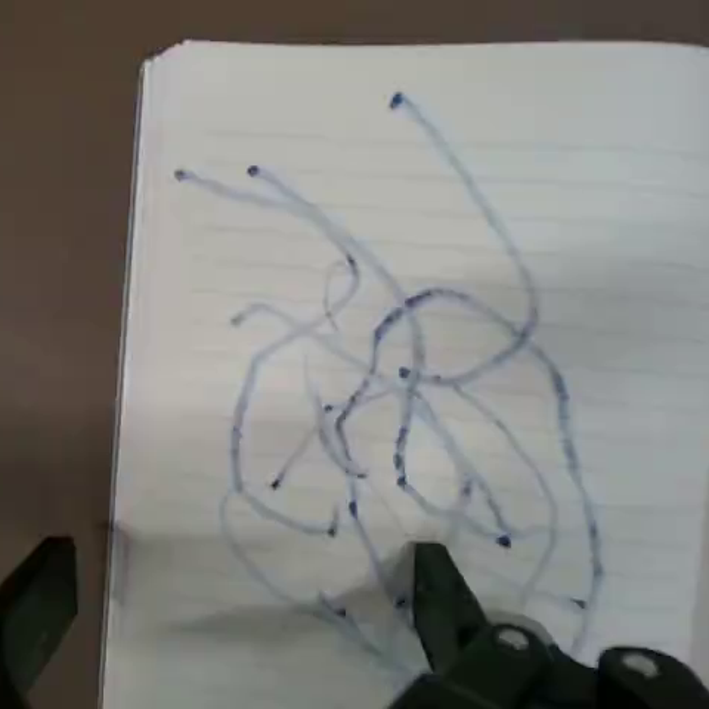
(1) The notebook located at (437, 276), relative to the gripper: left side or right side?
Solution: right
